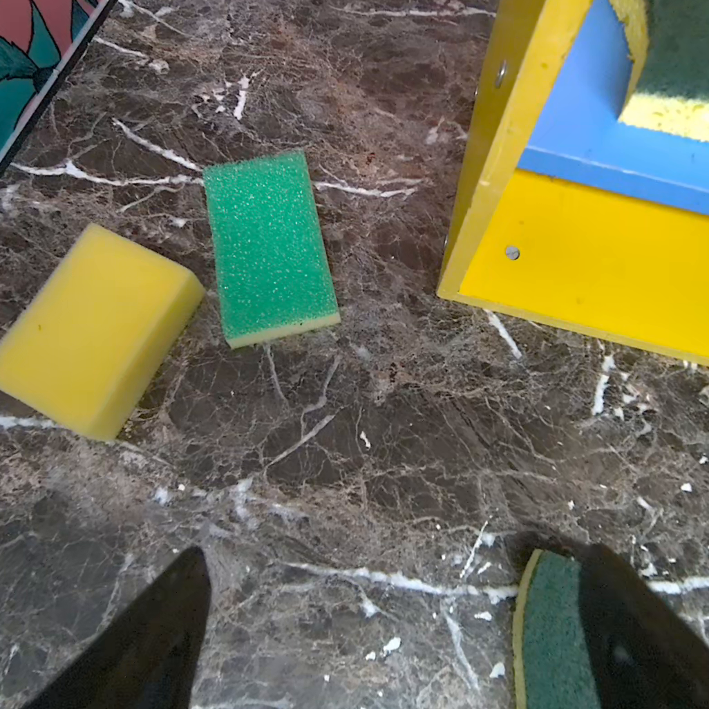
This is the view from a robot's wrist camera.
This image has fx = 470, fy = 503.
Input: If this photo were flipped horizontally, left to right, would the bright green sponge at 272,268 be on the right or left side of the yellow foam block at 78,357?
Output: Left.
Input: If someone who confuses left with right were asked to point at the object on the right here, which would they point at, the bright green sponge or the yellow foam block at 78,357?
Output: The yellow foam block.
